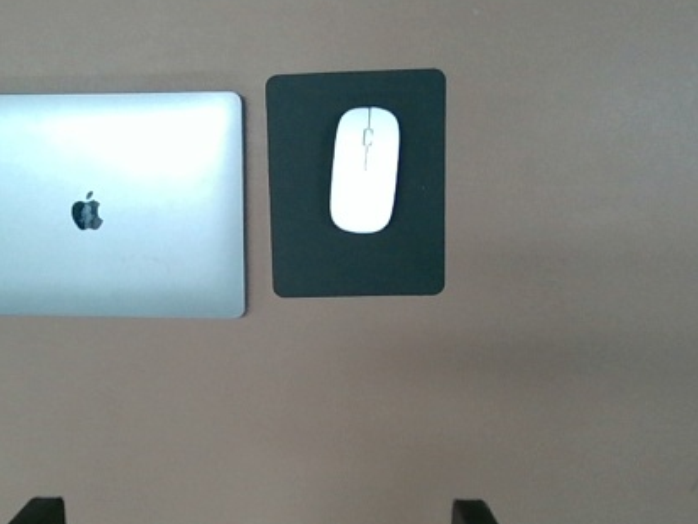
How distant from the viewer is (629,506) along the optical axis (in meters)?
0.67

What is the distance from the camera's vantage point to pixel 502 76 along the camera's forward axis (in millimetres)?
611

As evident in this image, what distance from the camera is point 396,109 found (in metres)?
0.61

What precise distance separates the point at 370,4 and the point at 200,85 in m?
0.17

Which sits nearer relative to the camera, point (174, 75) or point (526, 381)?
point (174, 75)

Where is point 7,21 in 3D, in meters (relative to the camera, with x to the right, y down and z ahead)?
(-0.319, -0.225, 0.594)

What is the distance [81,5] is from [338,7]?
0.24 m

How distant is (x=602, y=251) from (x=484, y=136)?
156 millimetres

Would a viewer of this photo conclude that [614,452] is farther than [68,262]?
Yes

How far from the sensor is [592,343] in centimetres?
64.8

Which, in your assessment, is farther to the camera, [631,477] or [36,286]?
[631,477]

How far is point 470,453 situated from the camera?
0.66 m

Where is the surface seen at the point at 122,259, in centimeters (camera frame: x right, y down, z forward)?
(-22.0, -0.2, 62.1)

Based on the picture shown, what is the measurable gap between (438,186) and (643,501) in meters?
0.38

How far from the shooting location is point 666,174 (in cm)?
62.5

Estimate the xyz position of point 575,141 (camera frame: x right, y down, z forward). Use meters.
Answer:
(0.206, -0.110, 0.620)

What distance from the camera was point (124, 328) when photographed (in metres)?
0.64

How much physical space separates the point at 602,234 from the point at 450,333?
0.554ft

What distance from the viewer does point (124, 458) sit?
2.156ft

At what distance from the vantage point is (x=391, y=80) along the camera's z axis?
0.61 m

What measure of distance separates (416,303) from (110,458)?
35.3 centimetres
